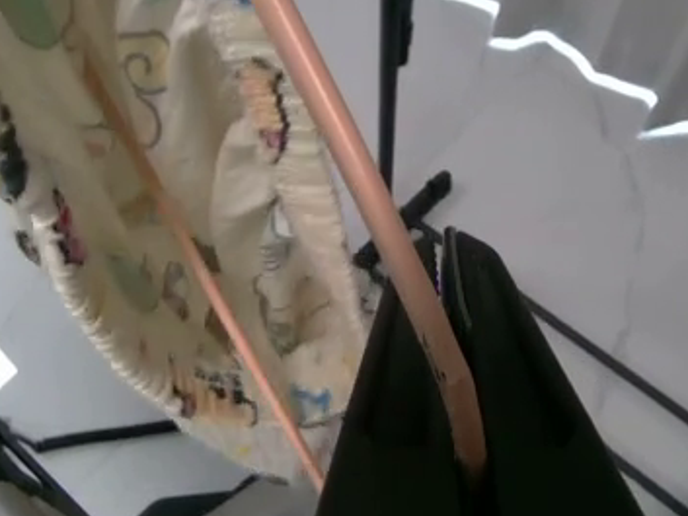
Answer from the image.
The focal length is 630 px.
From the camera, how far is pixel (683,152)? Its depth is about 131.4 centimetres.
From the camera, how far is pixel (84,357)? Its depth is about 111.2 centimetres.
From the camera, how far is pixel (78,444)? Its depth is about 103.5 centimetres.
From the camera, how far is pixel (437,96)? Its depth is about 141.3 centimetres.
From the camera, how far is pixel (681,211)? Its depth is about 124.3 centimetres.
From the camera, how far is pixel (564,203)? Its depth is about 126.0 centimetres.
